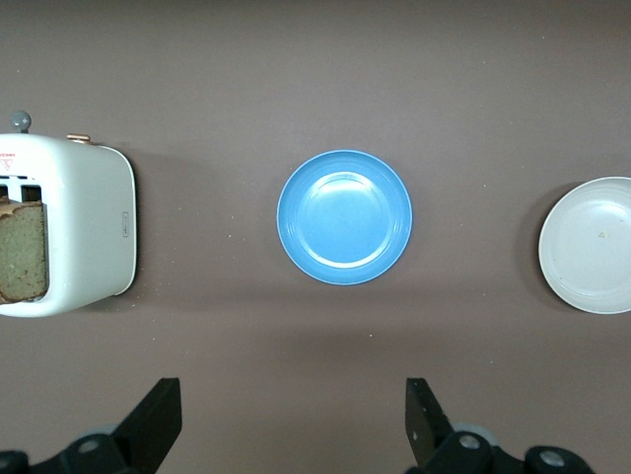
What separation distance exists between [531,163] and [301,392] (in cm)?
50.3

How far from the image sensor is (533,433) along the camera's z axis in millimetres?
603

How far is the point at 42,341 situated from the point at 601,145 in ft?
3.072

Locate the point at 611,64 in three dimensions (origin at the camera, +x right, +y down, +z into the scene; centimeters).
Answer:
(42.0, -25.3, 54.3)

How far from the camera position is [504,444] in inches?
23.93

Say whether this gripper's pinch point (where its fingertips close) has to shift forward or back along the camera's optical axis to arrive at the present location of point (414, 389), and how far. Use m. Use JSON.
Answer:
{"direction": "back", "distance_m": 0.024}

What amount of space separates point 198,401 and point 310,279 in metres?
0.279

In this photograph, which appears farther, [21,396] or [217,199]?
[21,396]

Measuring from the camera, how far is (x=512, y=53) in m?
0.551

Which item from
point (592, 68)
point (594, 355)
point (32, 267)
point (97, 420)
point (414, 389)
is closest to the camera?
point (414, 389)

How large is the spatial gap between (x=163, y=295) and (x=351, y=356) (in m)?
0.320

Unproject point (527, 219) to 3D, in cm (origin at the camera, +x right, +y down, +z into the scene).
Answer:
(31.5, -3.3, 57.2)

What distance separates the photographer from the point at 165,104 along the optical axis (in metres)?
0.587

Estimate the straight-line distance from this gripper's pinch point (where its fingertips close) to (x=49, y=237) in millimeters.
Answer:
426

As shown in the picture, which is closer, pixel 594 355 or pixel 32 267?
pixel 32 267

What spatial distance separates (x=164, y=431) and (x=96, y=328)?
592 mm

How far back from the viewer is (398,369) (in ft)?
1.989

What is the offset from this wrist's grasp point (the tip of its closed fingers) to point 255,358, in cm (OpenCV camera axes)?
(-9.2, 12.8, 45.5)

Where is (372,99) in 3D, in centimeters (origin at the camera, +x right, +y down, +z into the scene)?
(8.0, -21.2, 56.9)

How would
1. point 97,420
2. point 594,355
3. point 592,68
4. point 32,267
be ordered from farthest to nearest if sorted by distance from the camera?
point 97,420
point 594,355
point 592,68
point 32,267

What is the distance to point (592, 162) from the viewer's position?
1.829 feet

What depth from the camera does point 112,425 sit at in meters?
0.643

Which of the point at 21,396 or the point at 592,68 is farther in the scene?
the point at 21,396

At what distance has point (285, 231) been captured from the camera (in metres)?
0.577

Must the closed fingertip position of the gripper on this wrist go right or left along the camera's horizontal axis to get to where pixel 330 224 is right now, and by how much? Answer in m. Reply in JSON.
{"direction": "right", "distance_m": 0.029}

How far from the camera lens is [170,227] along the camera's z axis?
0.606 metres

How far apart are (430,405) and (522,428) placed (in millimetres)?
608
